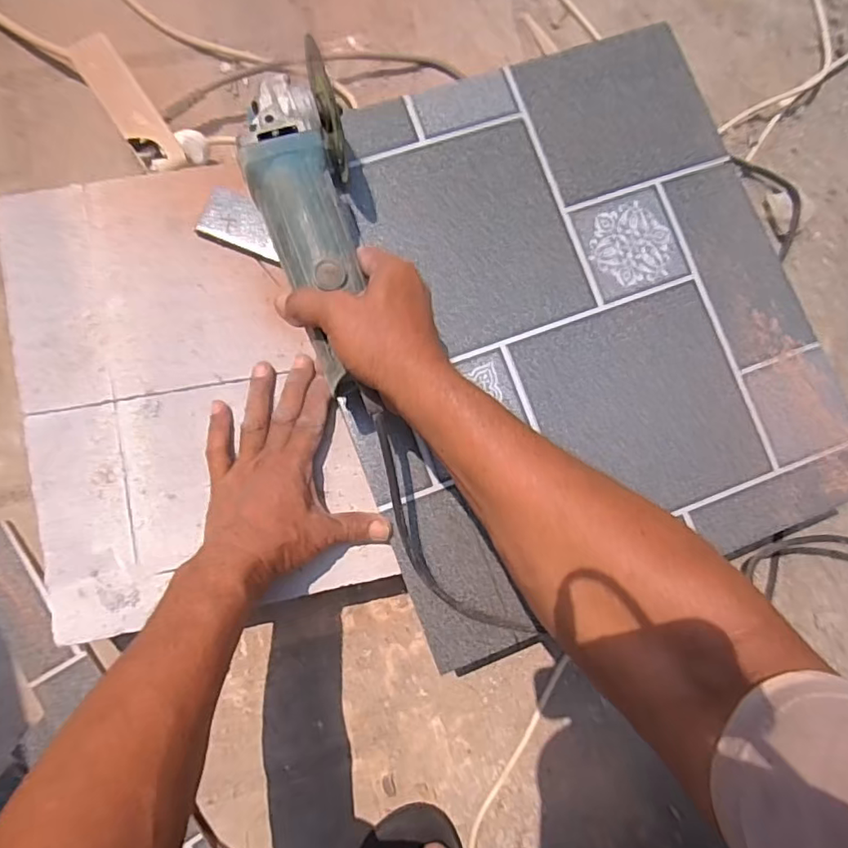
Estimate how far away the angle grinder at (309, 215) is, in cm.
44.7
